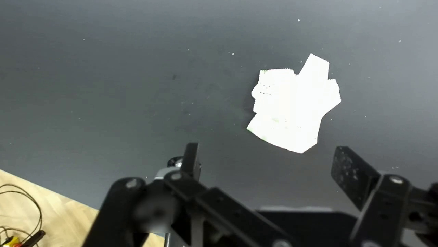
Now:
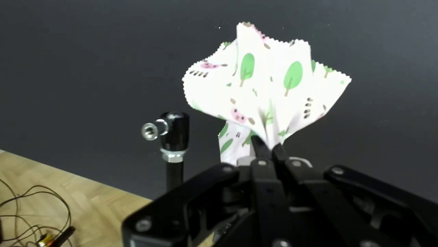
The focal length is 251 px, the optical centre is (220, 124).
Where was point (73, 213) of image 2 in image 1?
[44, 217]
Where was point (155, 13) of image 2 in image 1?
[162, 31]
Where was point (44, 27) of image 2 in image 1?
[35, 31]
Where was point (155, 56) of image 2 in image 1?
[157, 76]
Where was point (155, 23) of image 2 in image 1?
[161, 42]
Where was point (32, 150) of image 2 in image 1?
[6, 161]
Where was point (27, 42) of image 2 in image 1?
[13, 44]
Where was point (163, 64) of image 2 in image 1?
[165, 85]
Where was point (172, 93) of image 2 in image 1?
[172, 116]
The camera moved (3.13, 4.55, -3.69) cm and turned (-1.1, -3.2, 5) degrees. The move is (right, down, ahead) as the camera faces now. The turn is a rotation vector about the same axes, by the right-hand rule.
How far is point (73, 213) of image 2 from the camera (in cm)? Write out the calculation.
In image 1: (44, 217)
Lens distortion: small
With the camera's turn undone = (44, 217) rotated by (1.1, 3.2, -5) degrees = (73, 222)
Disparity in y = 222 - 213 = 9 px, too small to triangulate
Depth by eye ≈ 174.1 cm
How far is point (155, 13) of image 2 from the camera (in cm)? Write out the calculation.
In image 1: (162, 31)
Lens distortion: small
With the camera's turn undone = (162, 31) rotated by (1.1, 3.2, -5) degrees = (168, 31)
Disparity in y = 31 - 13 = 18 px
Pixels from centre = 31 - 124 = -93 px
Depth = (focal length * move down - pixels from centre * move ahead) / disparity = (251 * 4.55 - (-93) * (-3.69)) / 18 = (1142.05 - 343.17) / 18 = 798.88 / 18 = 44.4 cm
